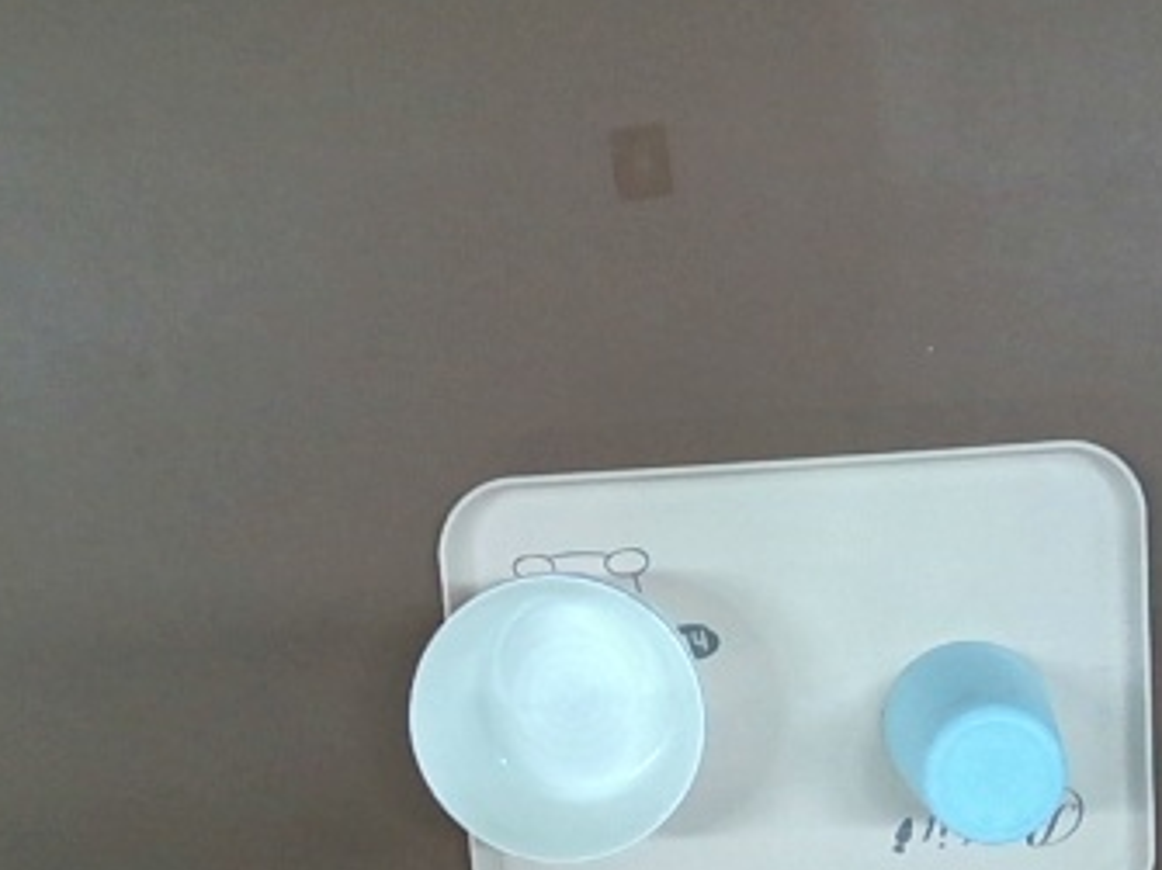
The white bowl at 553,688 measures five inches across.
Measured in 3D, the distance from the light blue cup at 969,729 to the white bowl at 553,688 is seven inches.
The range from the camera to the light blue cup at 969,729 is twenty inches.
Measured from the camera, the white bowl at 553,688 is twenty-three inches away.
